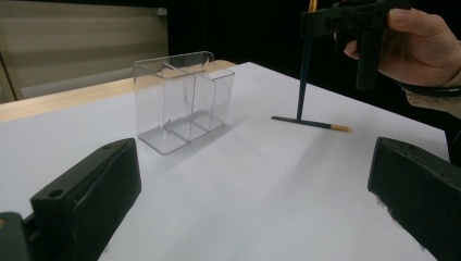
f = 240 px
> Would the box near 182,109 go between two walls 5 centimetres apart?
no
